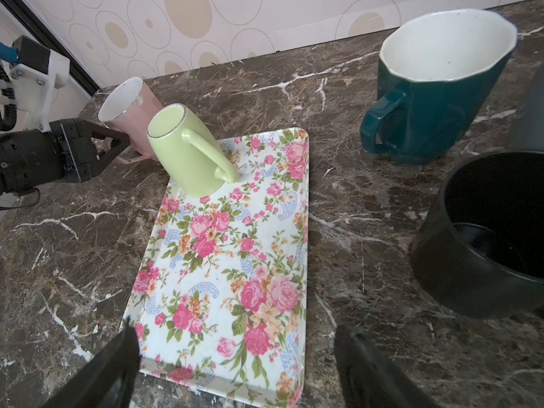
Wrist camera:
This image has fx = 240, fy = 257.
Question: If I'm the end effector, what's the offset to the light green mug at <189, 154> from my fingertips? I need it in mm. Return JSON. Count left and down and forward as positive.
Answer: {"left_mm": 61, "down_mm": -3, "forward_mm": 225}

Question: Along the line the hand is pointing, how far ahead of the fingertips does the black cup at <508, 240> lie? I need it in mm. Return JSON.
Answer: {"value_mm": 100}

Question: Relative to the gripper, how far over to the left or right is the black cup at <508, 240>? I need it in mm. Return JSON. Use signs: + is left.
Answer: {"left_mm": -220}

